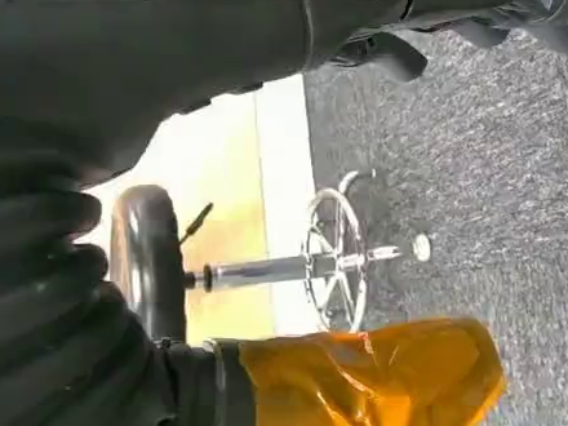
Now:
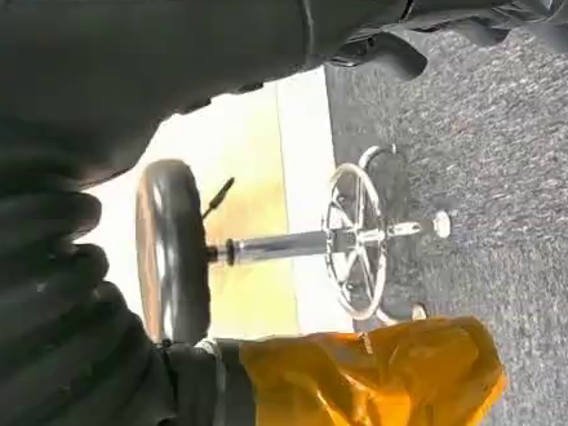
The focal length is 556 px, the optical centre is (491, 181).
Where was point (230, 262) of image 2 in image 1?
[207, 289]
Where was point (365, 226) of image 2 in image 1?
[345, 251]
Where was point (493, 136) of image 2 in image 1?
[472, 159]
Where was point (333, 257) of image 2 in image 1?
[313, 283]
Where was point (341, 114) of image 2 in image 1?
[321, 140]
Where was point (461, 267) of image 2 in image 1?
[441, 291]
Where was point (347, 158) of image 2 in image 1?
[327, 183]
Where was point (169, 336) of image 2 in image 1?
hidden
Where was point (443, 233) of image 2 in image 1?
[423, 256]
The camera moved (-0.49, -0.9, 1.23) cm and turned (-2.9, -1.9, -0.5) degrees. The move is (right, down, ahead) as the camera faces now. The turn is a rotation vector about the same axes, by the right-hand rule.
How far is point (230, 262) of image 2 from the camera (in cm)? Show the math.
Match in image 1: (207, 289)
Lens distortion: small
Corrected for the turn = (207, 289) rotated by (2.9, 1.9, 0.5) degrees = (231, 256)
Disparity in y = 256 - 262 = -6 px, too small to triangulate
Depth ≈ 100.9 cm
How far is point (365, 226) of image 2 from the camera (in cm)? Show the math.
Match in image 1: (345, 251)
Lens distortion: small
Corrected for the turn = (345, 251) rotated by (2.9, 1.9, 0.5) degrees = (365, 221)
Disparity in y = 221 - 226 = -5 px, too small to triangulate
Depth ≈ 120.9 cm
